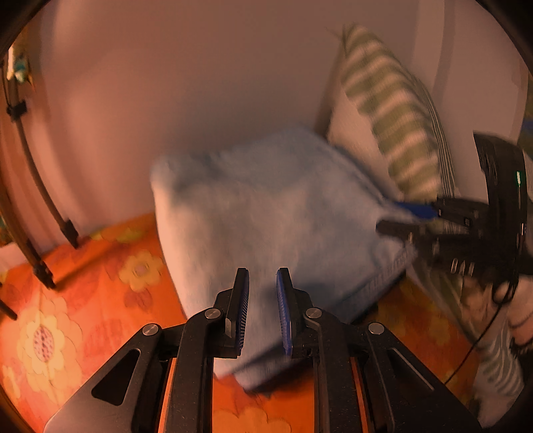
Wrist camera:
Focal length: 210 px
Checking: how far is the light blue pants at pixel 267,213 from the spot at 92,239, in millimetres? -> Around 282 mm.
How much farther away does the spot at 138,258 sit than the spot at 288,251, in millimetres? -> Approximately 75 mm.
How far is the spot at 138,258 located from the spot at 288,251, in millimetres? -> Close to 207 mm.
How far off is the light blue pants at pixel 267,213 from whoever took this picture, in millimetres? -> The light blue pants at pixel 267,213 sits about 186 mm away.
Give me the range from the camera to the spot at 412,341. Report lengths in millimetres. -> Estimated at 193 mm.
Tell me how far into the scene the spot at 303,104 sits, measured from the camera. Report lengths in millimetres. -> It's about 324 mm away.
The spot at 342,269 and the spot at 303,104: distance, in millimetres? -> Approximately 306 mm.
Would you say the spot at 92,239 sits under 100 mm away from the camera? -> No
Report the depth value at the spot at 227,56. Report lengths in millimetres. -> 201 mm.
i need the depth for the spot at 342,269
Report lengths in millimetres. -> About 153 mm.
